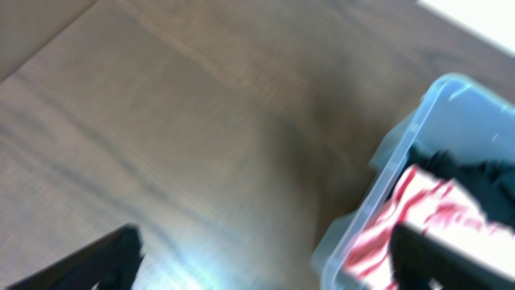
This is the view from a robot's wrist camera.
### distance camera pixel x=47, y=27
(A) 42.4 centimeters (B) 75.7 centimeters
A

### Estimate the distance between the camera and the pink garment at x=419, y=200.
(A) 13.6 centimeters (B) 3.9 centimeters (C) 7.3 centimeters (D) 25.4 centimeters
D

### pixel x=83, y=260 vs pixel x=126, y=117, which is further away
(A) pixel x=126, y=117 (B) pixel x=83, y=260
A

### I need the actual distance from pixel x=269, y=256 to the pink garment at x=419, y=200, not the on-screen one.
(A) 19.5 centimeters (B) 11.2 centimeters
A

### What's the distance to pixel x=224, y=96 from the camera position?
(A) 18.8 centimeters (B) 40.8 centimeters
B

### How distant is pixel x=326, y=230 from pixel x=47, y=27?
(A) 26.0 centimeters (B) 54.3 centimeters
B

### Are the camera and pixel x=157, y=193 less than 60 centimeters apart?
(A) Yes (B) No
A

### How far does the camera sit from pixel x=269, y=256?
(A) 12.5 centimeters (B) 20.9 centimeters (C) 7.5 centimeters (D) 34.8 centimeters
D

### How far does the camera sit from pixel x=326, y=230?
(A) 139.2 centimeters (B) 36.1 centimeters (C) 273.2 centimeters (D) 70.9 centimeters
B

